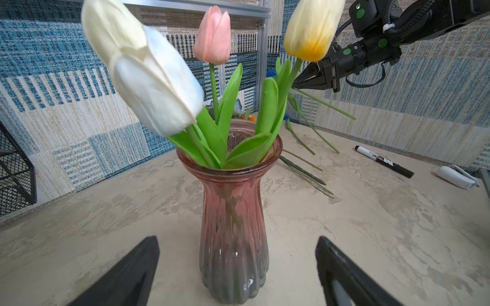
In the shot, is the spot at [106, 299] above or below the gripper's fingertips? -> Below.
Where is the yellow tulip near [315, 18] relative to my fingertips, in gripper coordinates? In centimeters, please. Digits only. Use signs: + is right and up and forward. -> [5.1, 10.8, 7.2]
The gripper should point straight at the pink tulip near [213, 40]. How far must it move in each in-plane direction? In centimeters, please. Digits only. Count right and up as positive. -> [-2.1, 9.9]
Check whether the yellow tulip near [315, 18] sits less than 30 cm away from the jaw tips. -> Yes.
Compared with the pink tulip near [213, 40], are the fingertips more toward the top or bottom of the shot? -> Bottom.
